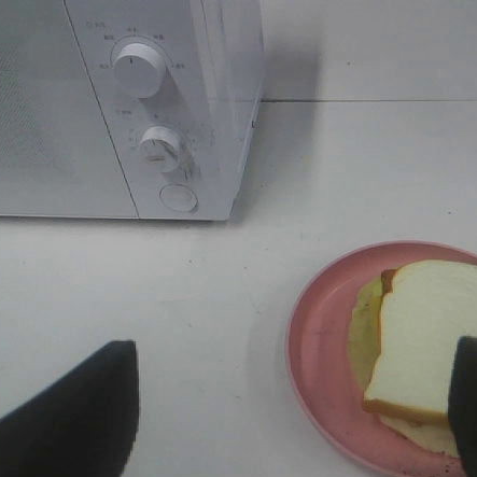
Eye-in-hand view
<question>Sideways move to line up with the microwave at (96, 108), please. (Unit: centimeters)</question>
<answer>left 15.7 cm</answer>
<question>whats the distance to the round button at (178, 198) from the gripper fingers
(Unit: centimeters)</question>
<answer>41.9 cm</answer>
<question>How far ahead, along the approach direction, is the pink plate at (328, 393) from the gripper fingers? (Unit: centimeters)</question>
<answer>24.5 cm</answer>
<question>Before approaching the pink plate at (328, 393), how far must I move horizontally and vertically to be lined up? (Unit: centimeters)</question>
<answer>right 3.2 cm; down 18.9 cm</answer>
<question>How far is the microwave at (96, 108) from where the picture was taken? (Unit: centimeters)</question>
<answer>45.2 cm</answer>
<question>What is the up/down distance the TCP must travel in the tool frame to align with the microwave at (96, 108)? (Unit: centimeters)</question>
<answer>up 1.2 cm</answer>
